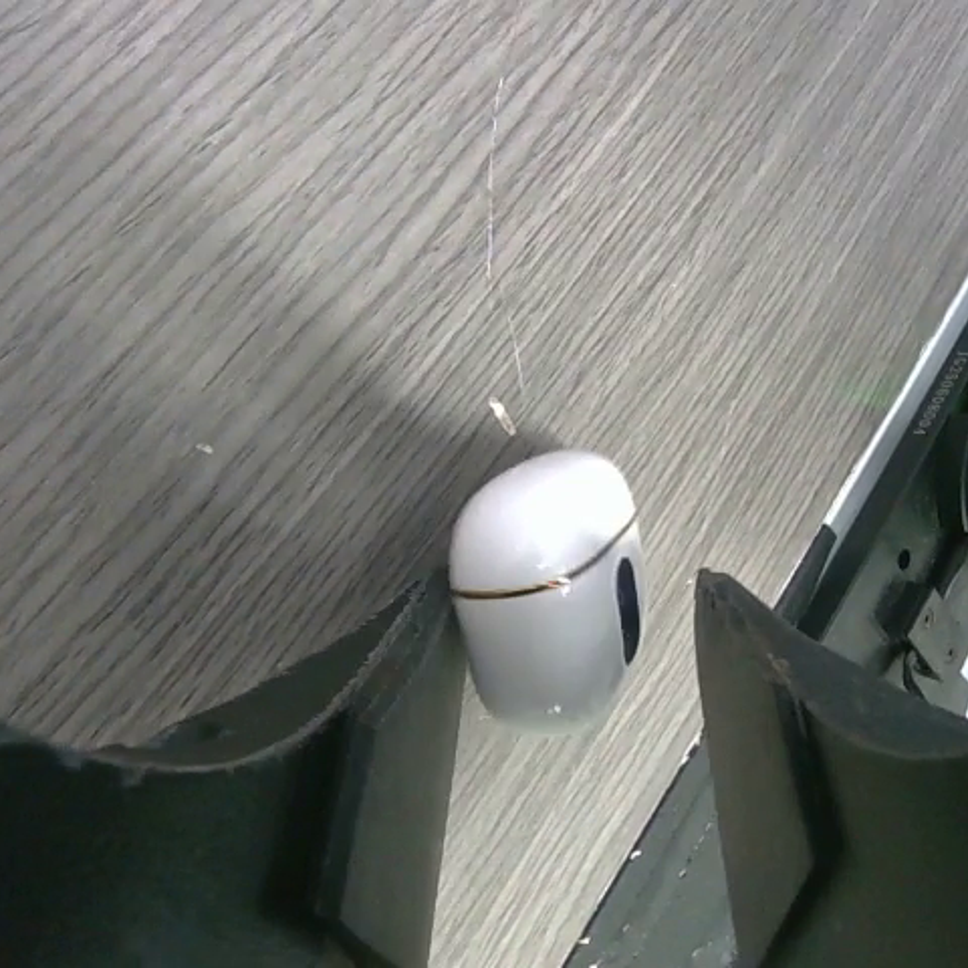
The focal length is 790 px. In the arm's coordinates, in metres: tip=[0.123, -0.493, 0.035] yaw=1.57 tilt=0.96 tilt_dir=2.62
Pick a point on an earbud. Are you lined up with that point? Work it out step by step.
Earbud: at (545, 555)
Spot straight below the gripper: (581, 585)
Error right in the image ≈ -0.018 m
Error up in the image ≈ 0.009 m
Image right, in the arm's axes = (cos(yaw), sin(yaw)) = (cos(1.57), sin(1.57)) = (0.001, 1.000)
Image up, in the arm's axes = (-sin(yaw), cos(yaw)) = (-1.000, 0.001)
Move = error right × image right + error up × image up = -0.018 × (0.001, 1.000) + 0.009 × (-1.000, 0.001) = (-0.009, -0.018) m
Goal = tip + move = (0.123, -0.493) + (-0.009, -0.018) = (0.114, -0.511) m
Distance to move = √((-0.009)² + (-0.018)²) = 0.02012 m
Lined up (within 0.02 m)? 0.02012 ≥ 0.02, so no
